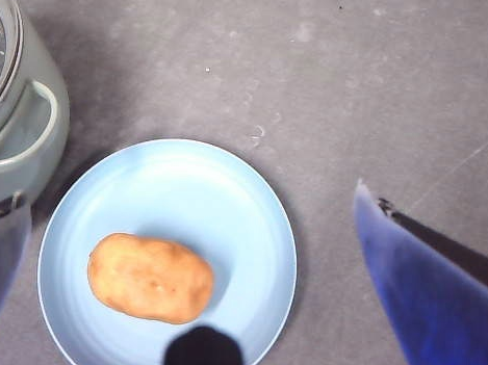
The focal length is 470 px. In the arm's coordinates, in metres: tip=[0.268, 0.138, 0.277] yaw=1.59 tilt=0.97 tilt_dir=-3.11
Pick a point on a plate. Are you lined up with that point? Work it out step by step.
Plate: at (198, 180)
Where the gripper would land if it went straight down: (198, 348)
Error right in the picture ~ 0.000 m
Error up in the picture ~ 0.132 m
Picture right, in the arm's axes = (cos(yaw), sin(yaw)) = (cos(1.59), sin(1.59)) = (-0.019, 1.000)
Picture up, in the arm's axes = (-sin(yaw), cos(yaw)) = (-1.000, -0.019)
Move = error right * picture right + error up * picture up = 0.000 * (-0.019, 1.000) + 0.132 * (-1.000, -0.019) = (-0.132, -0.003) m
Target = tip + move = (0.268, 0.138) + (-0.132, -0.003) = (0.136, 0.135) m
Length of the move = sqrt((-0.132)**2 + (-0.003)**2) = 0.132 m
Lined up (within 0.02 m)? 0.132 >= 0.02, so no
